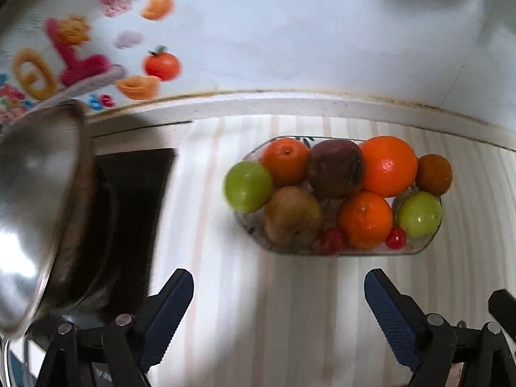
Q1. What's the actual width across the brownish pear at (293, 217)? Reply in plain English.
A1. Side to side, the width of the brownish pear at (293, 217) is about 0.065 meters.

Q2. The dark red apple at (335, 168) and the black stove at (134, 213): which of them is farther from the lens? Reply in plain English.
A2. Between the dark red apple at (335, 168) and the black stove at (134, 213), the more distant from the lens is the black stove.

